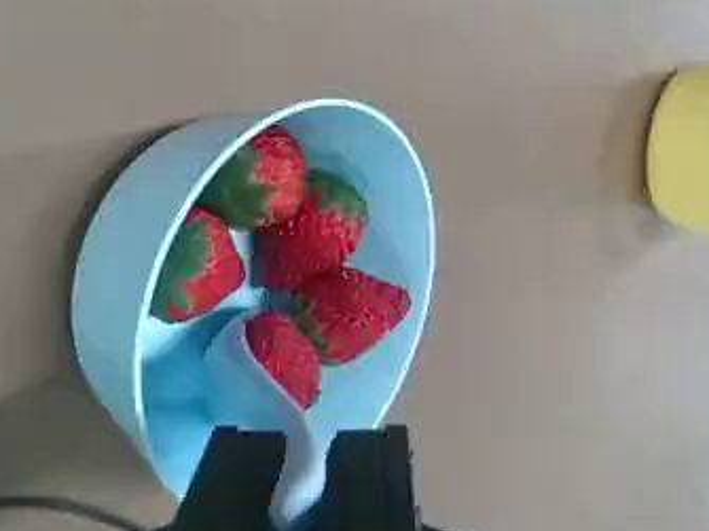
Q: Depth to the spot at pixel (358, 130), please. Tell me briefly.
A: Maybe 240mm.
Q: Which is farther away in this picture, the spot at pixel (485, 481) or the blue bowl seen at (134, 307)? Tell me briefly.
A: The spot at pixel (485, 481).
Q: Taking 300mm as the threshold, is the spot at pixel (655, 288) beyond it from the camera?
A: yes
